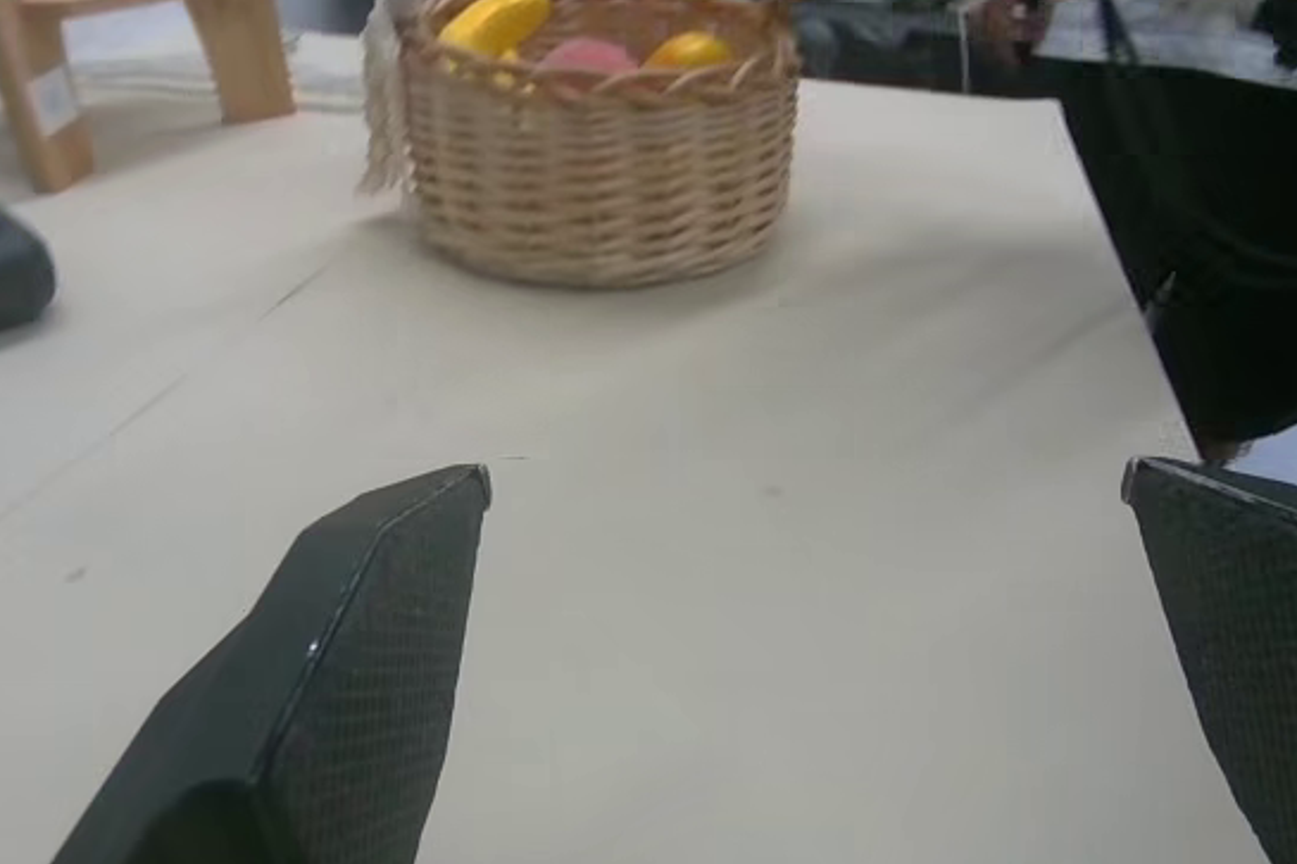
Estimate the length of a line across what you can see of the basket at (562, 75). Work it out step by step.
Actual size ~ 20.2 cm
Endpoints: (366, 55), (795, 100)
Size in pixels = sqrt((795 - 366)**2 + (100 - 55)**2) = 431 px
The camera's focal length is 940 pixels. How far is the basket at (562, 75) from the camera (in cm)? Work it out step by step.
Distance from the camera = focal length * actual size / size in pixels = 940 * 20.2 / 431 = 44.1 cm
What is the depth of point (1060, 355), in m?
0.417
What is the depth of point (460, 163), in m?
0.411
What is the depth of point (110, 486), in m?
0.311
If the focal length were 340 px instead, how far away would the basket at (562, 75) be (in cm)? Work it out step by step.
Distance from the camera = focal length * actual size / size in pixels = 340 * 20.2 / 431 = 15.9 cm
